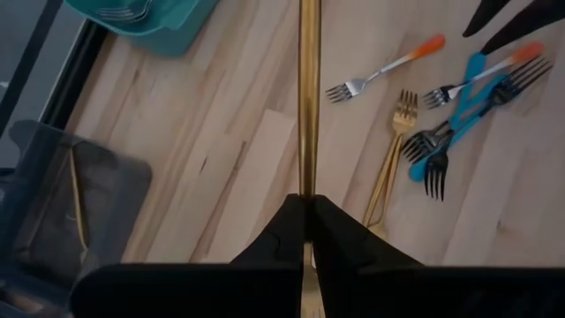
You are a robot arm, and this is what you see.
Q: Camera distance of the grey bin located at x=62, y=212 (centimeters)? Tell me briefly.
A: Depth: 37.3 centimetres.
Q: How far is the thin gold fork located at x=308, y=97 from me, looking through this camera (centimeters)? Answer in a sentence.
A: Its depth is about 9.5 centimetres.
Q: Checking: how far is the spot at x=348, y=111 from my camera right now (centimeters)? Tell me briefly.
A: Roughly 36.8 centimetres from the viewpoint.
